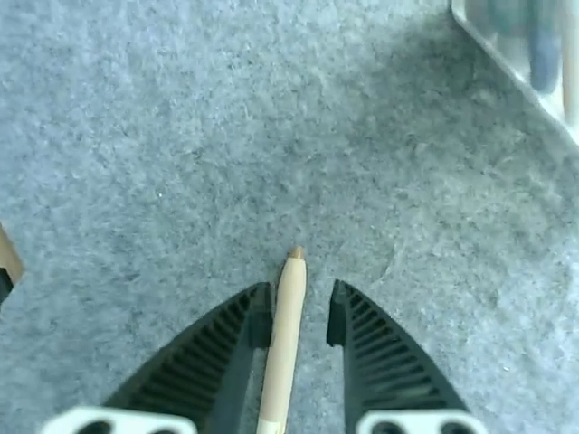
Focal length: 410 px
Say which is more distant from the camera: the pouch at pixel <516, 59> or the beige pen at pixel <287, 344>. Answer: pouch
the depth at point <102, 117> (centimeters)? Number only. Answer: 17
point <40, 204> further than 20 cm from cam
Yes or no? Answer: No.
